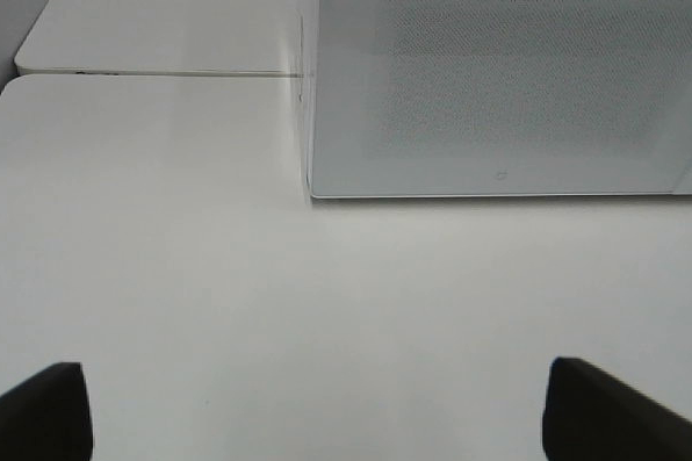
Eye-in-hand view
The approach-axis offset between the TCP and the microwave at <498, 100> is 14 in.
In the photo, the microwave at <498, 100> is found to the right of the gripper.
